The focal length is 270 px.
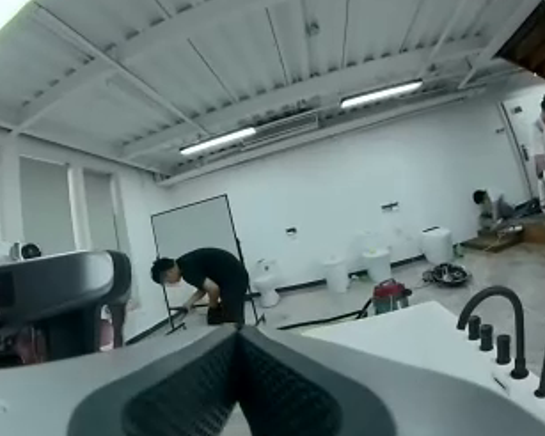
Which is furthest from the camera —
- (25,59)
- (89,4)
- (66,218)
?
(66,218)

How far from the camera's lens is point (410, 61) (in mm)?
3093

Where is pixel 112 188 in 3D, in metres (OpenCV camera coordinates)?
(-2.657, -0.457, 3.997)

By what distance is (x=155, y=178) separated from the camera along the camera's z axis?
5.055 m

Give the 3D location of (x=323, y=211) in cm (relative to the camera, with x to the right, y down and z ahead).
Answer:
(96.2, -11.0, 499.8)

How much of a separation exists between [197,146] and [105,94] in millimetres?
1626

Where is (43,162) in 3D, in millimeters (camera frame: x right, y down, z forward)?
(-2930, -671, 2694)

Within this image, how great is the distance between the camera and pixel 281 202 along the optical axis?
5125 millimetres

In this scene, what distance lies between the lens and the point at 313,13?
2102 mm

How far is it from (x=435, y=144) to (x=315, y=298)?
3.600 m

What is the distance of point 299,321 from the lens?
3.484m

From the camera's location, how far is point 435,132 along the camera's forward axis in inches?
181.39

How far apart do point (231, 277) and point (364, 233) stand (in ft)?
10.636

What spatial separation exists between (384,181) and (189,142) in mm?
3583

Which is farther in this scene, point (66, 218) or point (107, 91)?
point (66, 218)

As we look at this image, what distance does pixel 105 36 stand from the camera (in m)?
1.667

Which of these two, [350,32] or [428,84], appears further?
[428,84]

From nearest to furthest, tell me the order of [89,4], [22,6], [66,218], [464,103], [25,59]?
1. [22,6]
2. [89,4]
3. [25,59]
4. [66,218]
5. [464,103]

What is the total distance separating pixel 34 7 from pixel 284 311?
441.6 cm

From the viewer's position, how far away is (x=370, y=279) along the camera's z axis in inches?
178.16

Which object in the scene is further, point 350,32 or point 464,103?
point 464,103

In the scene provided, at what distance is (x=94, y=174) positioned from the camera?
3675mm

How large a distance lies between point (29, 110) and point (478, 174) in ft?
22.741
